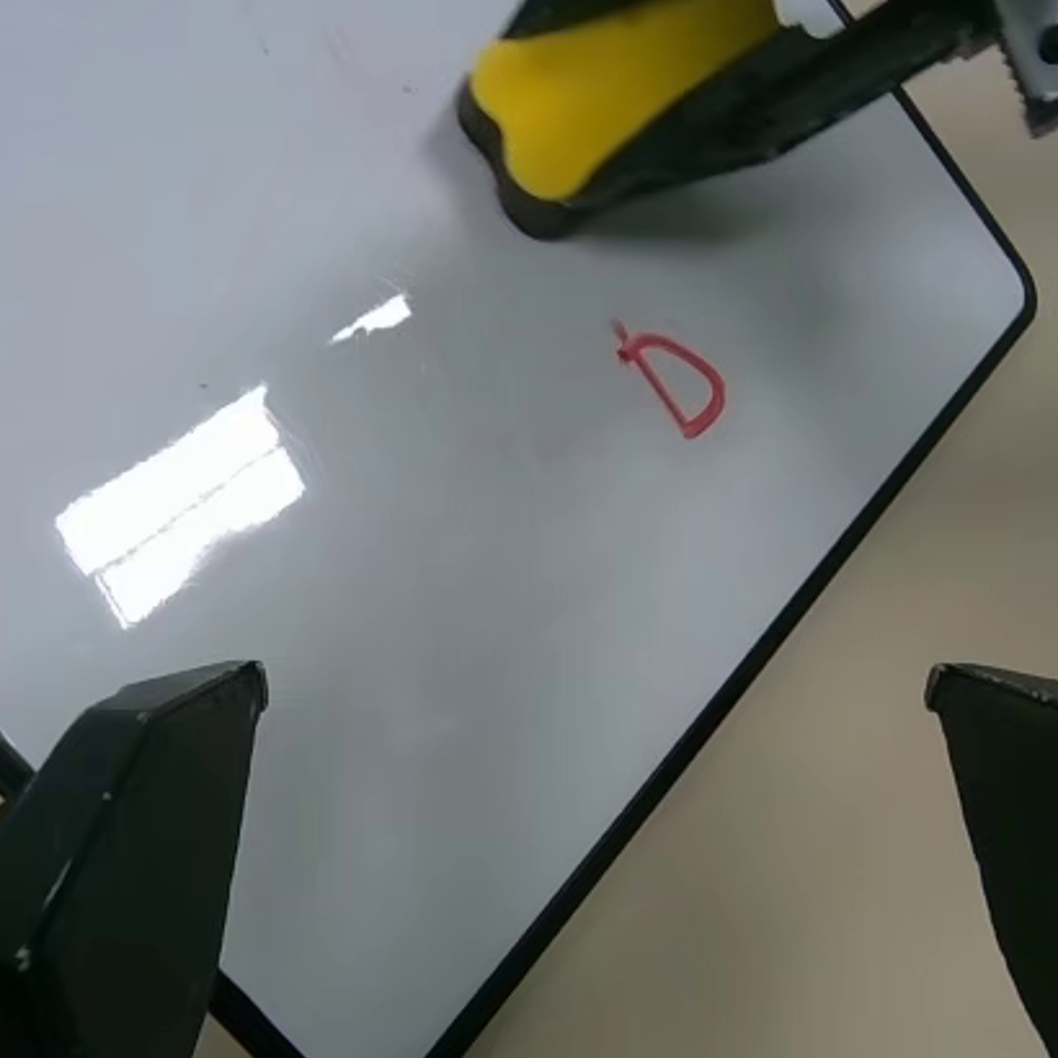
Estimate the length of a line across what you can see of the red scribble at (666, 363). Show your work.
True size ~ 2.1 cm
Edge pixels: (641, 332), (714, 420)
Apparent size = sqrt((714 - 641)**2 + (420 - 332)**2) = 114 px
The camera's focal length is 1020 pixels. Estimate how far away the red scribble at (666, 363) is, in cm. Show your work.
Depth = focal length * true size / apparent size = 1020 * 2.1 / 114 = 18.8 cm
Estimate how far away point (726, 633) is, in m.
0.18
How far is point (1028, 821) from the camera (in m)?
0.09
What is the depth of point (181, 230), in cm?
14.5
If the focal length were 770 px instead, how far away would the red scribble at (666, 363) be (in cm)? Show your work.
Depth = focal length * true size / apparent size = 770 * 2.1 / 114 = 14.2 cm
